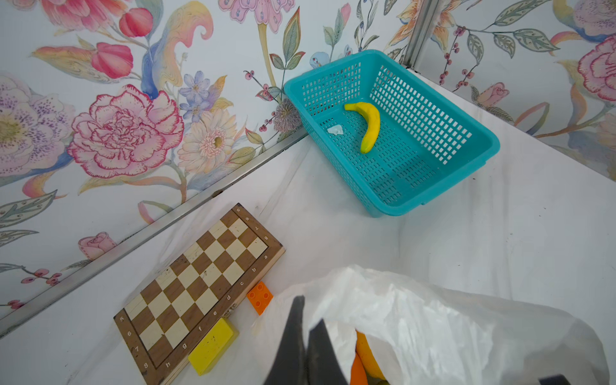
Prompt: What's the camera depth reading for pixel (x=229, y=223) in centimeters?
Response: Approx. 39.0 centimeters.

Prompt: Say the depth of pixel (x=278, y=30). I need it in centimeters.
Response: Approx. 38.9 centimeters.

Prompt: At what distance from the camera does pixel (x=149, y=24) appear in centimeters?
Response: Approx. 27.3 centimeters.

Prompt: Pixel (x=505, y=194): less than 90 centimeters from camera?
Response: Yes.

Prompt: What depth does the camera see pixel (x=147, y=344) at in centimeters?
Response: Approx. 30.2 centimeters.

